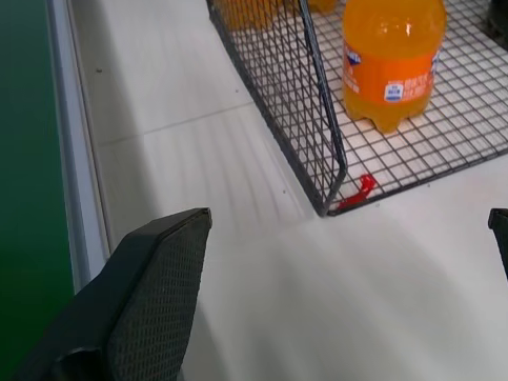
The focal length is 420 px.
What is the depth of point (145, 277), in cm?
6.8
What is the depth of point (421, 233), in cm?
24.2
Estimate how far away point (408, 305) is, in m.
0.215
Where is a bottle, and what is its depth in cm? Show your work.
Location: (394, 11)
Opposite edges: (342, 28), (443, 34)
Size in pixels = sqrt((443 - 342)**2 + (34 - 28)**2) = 101 px
Physical size ~ 5.9 cm
Depth = focal length * physical size / size in pixels = 420 * 5.9 / 101 = 24.5 cm
